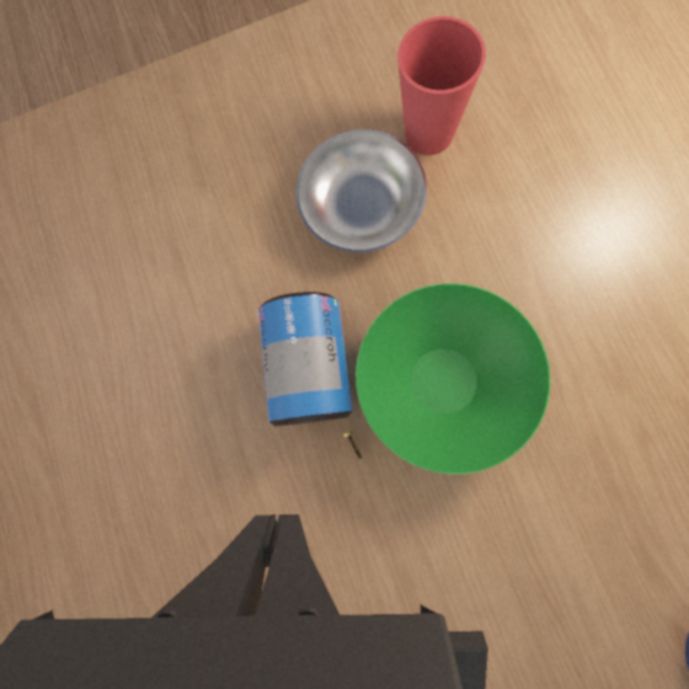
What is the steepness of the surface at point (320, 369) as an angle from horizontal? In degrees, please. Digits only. 28
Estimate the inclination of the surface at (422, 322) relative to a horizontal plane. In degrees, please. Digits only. 46
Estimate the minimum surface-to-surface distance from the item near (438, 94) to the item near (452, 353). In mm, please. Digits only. 148
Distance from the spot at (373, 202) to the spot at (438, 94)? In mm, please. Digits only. 124
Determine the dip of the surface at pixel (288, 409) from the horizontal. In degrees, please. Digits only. 20
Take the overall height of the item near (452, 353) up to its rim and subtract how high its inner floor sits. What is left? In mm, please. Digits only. 55
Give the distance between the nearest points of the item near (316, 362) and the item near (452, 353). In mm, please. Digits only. 12
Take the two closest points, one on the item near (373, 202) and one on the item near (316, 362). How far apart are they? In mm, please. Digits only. 48
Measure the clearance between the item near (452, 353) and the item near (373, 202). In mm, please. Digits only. 60
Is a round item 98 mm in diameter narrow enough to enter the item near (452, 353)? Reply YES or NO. YES
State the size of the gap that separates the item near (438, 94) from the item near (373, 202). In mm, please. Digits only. 13
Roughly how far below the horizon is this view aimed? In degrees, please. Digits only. 79
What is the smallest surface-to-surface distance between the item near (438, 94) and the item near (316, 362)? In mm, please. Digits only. 178
